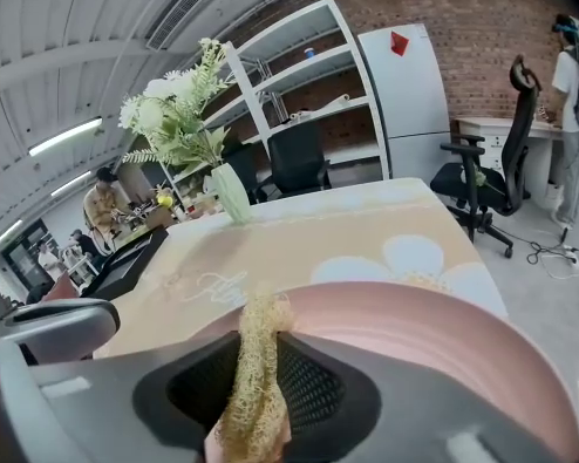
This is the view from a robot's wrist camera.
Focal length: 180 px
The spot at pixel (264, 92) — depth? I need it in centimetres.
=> Close to 151.5 centimetres.
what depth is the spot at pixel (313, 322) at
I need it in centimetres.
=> The camera is 12.0 centimetres from the spot at pixel (313, 322).
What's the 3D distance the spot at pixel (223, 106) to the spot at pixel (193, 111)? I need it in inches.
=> Close to 103.1 inches.
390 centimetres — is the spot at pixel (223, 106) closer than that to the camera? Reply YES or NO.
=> YES
